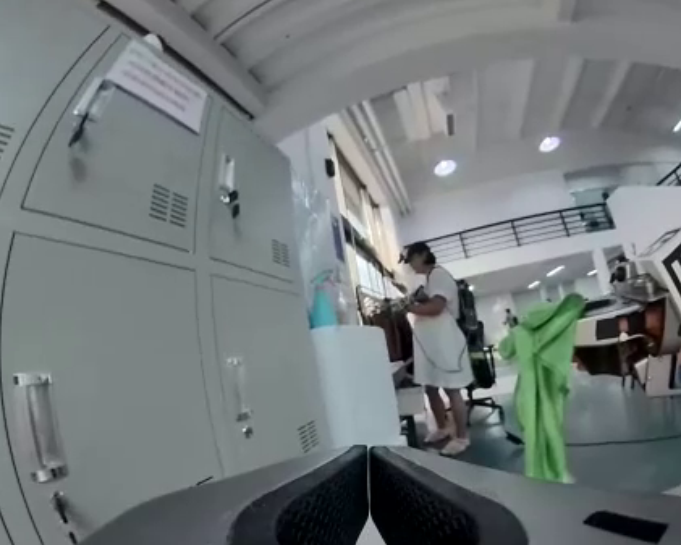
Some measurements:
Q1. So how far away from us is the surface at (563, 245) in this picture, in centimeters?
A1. 494.9cm

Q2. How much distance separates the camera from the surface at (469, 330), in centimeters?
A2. 155.5cm

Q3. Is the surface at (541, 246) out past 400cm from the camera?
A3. Yes

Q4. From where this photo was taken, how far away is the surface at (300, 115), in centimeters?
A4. 150.2cm

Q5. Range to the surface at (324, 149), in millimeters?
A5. 2606mm

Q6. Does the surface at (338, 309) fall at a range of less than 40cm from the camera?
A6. No

